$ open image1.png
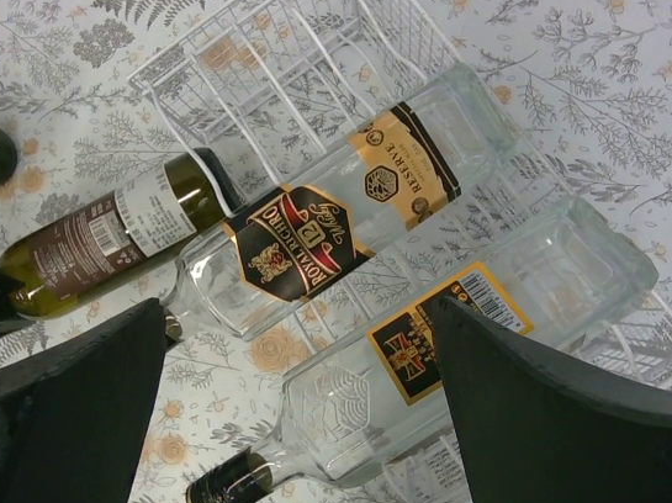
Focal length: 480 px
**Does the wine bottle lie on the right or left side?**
left

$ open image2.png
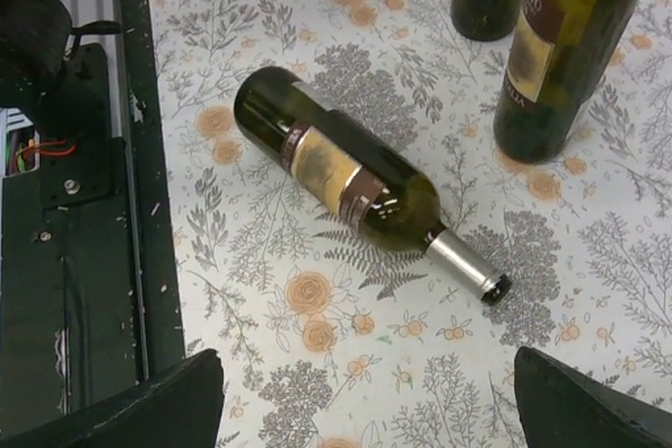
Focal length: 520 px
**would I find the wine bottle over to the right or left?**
right

